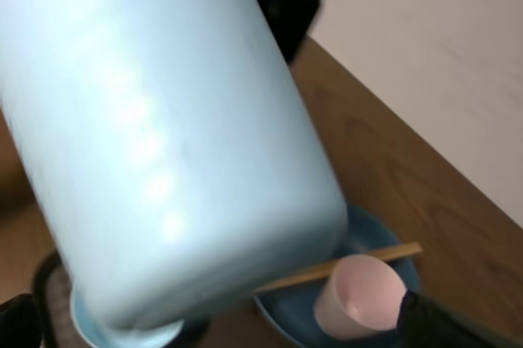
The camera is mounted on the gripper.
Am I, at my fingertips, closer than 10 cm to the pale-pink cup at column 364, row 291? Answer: Nope.
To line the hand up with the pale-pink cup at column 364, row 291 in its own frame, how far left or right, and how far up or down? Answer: Right: 15.9 cm; down: 18.4 cm.
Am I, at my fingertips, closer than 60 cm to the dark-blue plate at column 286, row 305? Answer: Yep.
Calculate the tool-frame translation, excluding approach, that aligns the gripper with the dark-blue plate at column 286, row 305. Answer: Right: 8.7 cm; down: 23.1 cm.
